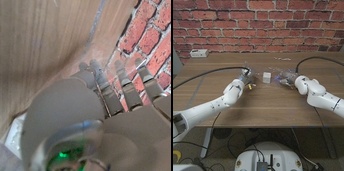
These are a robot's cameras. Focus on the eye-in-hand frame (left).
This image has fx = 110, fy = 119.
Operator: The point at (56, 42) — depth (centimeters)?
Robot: approx. 14.7 cm
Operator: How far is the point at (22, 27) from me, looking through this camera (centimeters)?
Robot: approx. 10.6 cm
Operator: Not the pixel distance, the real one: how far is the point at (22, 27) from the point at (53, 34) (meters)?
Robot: approx. 0.036 m
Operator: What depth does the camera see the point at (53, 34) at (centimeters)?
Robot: approx. 13.6 cm
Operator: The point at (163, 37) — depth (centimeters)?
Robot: approx. 35.3 cm
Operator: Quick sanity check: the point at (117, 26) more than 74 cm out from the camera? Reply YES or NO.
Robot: NO
